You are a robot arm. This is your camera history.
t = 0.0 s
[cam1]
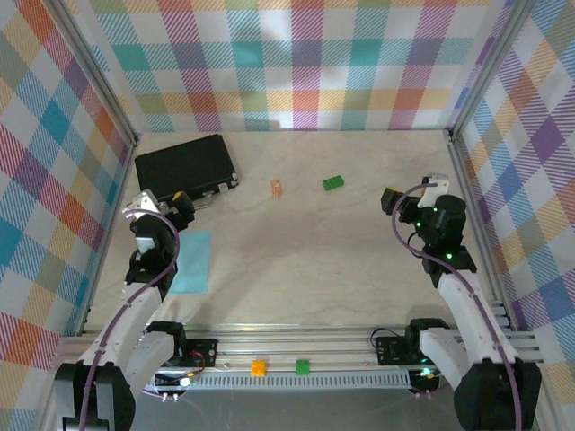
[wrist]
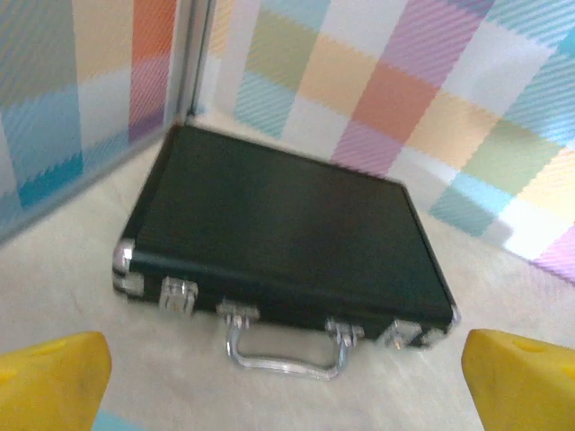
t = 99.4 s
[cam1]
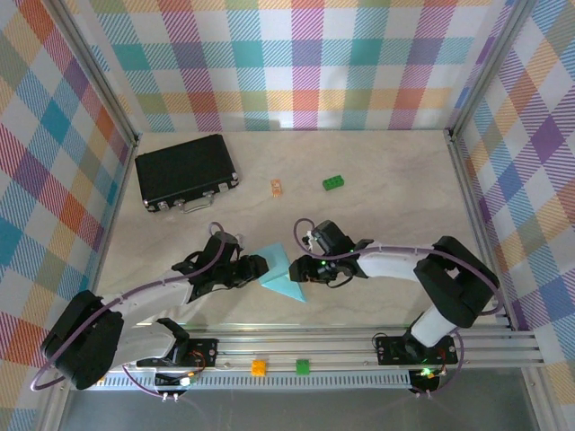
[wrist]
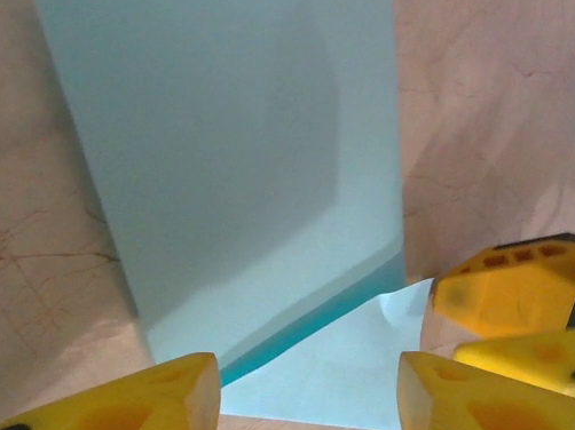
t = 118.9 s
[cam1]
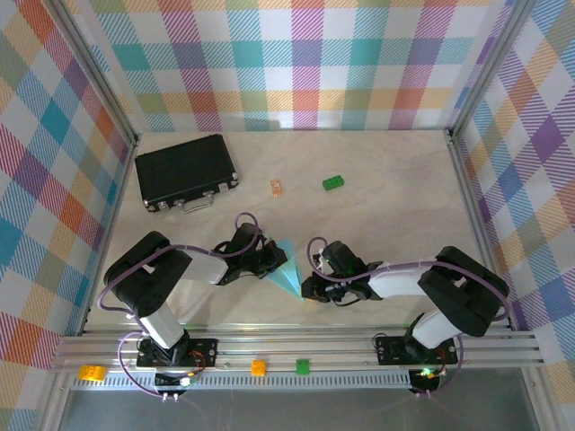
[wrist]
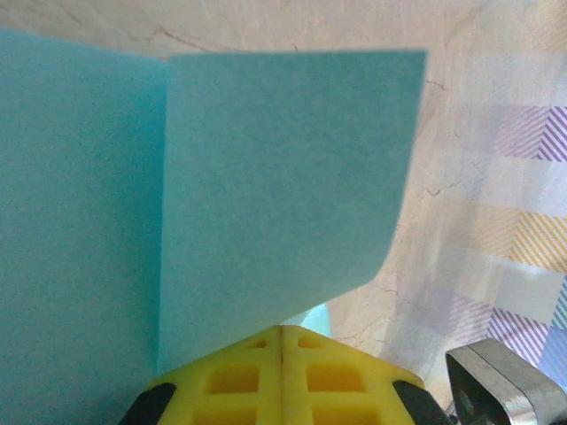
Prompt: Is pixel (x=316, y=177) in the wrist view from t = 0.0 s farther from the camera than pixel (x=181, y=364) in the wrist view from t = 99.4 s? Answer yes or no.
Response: yes

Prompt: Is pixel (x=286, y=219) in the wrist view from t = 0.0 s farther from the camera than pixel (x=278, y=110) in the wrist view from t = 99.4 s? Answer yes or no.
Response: yes

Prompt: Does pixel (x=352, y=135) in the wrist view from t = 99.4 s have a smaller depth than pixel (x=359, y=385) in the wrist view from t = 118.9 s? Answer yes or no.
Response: no

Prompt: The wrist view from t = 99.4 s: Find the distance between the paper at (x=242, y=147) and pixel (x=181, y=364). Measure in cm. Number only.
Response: 6

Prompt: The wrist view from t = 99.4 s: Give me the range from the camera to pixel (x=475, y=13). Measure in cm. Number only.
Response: 19

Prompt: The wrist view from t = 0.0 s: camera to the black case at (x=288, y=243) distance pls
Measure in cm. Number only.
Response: 31

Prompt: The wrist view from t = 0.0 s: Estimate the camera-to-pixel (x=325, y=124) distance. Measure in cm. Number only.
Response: 54

